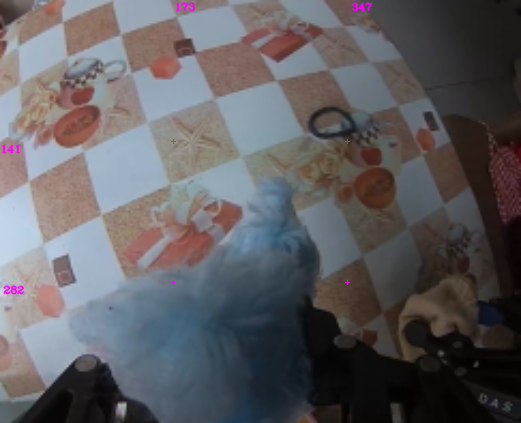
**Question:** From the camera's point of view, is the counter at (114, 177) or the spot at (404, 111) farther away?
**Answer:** The spot at (404, 111)

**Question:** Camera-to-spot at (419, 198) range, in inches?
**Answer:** About 11.0 inches

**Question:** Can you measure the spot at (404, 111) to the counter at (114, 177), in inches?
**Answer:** About 12.5 inches

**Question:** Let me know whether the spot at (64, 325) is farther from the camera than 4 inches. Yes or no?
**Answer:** Yes

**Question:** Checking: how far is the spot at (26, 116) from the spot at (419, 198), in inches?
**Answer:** About 16.9 inches

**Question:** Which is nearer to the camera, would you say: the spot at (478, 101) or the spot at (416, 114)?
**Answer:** The spot at (416, 114)

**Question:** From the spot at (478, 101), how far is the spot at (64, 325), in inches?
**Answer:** About 70.7 inches

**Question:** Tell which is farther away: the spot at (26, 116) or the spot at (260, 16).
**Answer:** The spot at (260, 16)

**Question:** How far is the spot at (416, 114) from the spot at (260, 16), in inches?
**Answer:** About 8.6 inches

